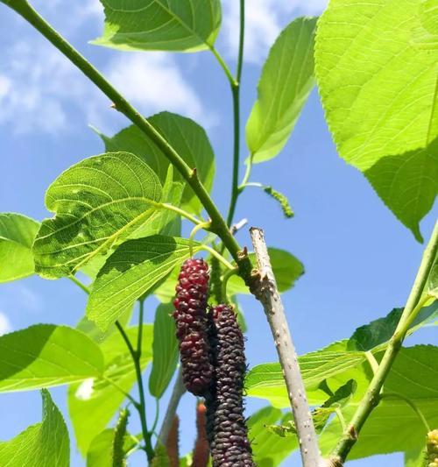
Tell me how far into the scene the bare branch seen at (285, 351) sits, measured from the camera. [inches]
21.1
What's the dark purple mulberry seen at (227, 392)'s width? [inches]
0.6
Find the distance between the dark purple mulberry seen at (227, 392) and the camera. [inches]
21.9
